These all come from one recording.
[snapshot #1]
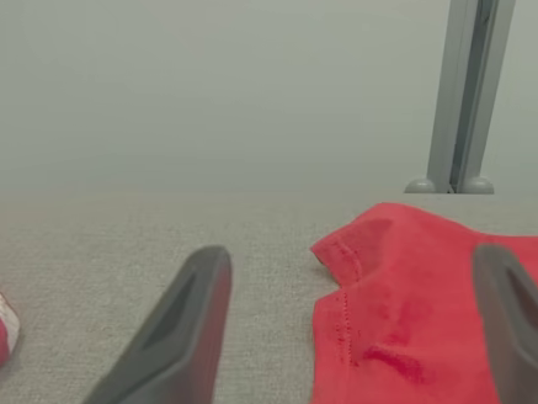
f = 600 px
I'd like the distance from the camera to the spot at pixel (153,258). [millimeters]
371
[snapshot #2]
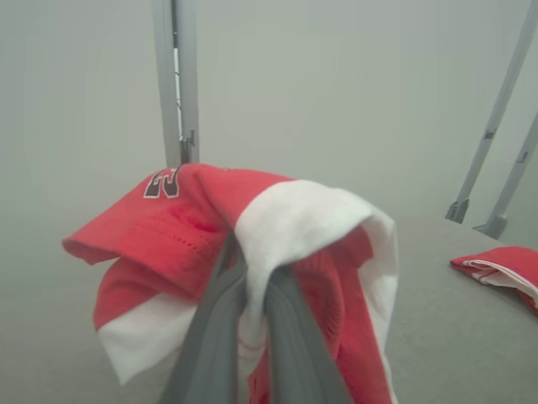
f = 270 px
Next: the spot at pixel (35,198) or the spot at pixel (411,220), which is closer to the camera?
spot at pixel (35,198)
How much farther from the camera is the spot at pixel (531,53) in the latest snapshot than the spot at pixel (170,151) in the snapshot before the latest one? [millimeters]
120
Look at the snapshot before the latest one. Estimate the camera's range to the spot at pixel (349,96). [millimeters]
701
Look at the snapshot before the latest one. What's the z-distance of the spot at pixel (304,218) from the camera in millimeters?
418
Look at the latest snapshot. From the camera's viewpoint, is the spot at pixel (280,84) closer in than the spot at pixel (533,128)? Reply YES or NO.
YES
